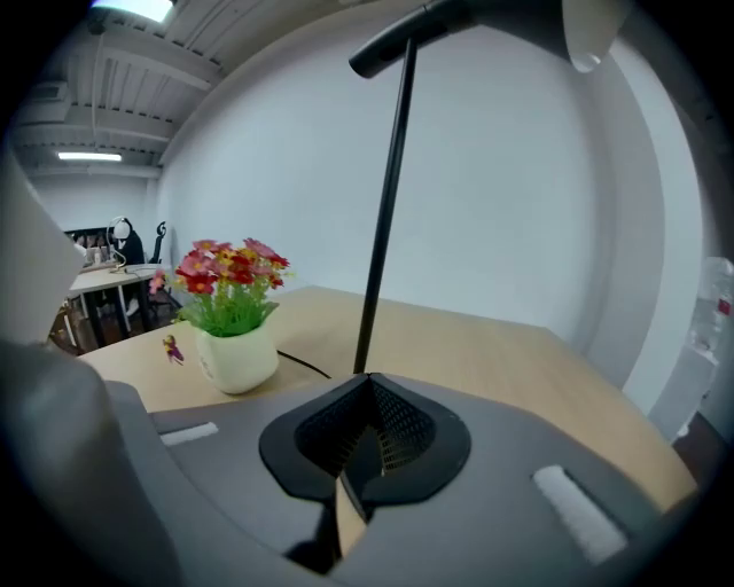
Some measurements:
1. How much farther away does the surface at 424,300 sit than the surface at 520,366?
Approximately 34.6 centimeters.
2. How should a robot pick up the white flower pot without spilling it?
Grip the pot gently and keep it upright
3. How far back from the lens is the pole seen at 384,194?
Approximately 11.9 centimeters.
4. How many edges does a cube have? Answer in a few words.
Twelve edges
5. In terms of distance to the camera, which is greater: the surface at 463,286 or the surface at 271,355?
The surface at 463,286.
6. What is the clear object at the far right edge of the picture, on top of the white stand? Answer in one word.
Bottle
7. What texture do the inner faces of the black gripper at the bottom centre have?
A mesh of small holes
